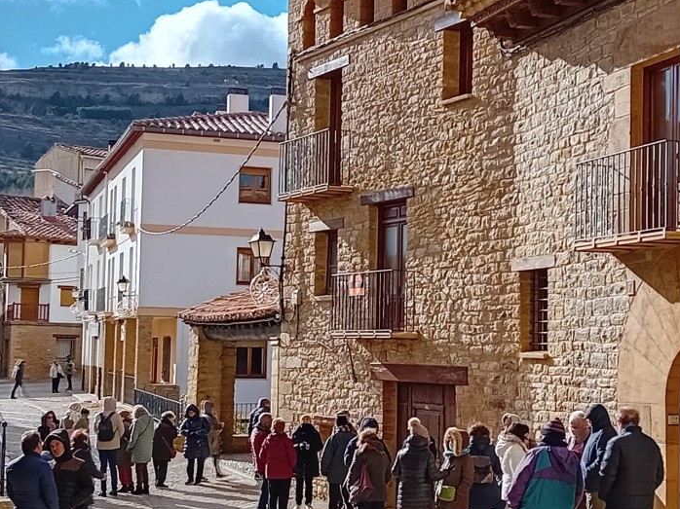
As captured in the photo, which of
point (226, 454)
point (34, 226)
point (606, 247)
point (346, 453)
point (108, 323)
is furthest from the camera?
point (34, 226)

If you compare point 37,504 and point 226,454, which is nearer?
point 37,504

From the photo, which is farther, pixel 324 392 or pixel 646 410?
pixel 324 392

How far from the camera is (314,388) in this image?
20128 mm

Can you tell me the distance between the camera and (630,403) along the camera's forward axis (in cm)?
1252

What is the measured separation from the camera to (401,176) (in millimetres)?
17810

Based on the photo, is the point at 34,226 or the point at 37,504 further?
the point at 34,226

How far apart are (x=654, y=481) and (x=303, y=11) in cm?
1360

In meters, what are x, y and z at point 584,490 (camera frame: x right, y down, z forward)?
(2.17, 2.10, 10.44)

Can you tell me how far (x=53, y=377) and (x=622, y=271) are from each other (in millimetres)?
36436

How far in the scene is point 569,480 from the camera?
31.2 feet

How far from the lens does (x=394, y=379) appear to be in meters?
17.7

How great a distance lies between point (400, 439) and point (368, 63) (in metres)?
5.96

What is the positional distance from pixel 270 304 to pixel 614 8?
38.9 feet

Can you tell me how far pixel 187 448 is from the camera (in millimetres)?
21008

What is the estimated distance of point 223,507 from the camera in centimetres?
1799

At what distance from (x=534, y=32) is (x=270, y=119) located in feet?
67.5

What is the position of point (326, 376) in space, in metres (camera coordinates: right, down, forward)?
(-0.22, 2.02, 19.74)

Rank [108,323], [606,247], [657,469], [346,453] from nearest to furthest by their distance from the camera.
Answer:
[657,469] < [606,247] < [346,453] < [108,323]

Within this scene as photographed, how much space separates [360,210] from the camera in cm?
1888

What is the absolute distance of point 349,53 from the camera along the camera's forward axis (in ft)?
63.9

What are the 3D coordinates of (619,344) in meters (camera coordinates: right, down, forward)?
(3.06, 0.98, 12.83)

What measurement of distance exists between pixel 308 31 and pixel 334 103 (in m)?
1.50
